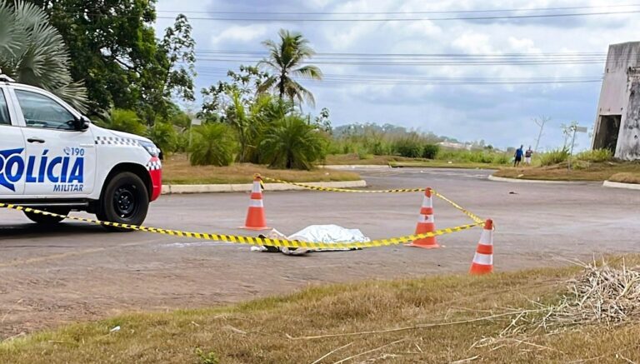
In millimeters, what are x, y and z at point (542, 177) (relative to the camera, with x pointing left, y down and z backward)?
(-10149, -228, -33938)

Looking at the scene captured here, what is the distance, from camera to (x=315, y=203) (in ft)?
57.8

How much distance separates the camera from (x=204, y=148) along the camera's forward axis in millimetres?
25234

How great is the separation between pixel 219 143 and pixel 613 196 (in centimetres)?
1292

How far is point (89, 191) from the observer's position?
10.2 metres

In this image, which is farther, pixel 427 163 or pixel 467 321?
pixel 427 163

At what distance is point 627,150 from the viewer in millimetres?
36594

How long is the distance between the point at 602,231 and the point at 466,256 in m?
4.38

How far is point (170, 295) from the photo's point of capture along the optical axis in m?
6.59

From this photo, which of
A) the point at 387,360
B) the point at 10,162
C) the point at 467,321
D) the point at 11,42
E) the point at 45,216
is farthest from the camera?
the point at 11,42

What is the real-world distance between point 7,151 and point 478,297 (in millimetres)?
6439

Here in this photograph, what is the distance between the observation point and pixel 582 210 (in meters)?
17.6

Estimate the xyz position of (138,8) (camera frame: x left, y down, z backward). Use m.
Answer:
(7.92, -7.58, -32.47)

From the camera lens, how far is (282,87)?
4894cm

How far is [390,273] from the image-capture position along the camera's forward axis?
8.04m

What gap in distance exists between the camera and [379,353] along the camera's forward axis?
13.8 feet

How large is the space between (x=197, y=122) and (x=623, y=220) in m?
19.7

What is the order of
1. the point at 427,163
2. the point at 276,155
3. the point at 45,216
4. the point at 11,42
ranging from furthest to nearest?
the point at 427,163
the point at 276,155
the point at 11,42
the point at 45,216

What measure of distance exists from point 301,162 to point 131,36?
429 inches

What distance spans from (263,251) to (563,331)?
537cm

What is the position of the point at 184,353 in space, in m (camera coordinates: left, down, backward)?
(0.79, 1.00, -4.34)

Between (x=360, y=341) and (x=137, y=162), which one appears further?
(x=137, y=162)
